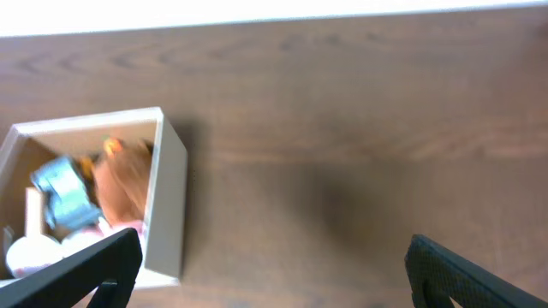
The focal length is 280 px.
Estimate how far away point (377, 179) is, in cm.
38.5
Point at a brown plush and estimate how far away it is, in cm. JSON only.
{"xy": [122, 168], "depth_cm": 30.9}
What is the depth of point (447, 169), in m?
0.385
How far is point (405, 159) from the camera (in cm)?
39.8
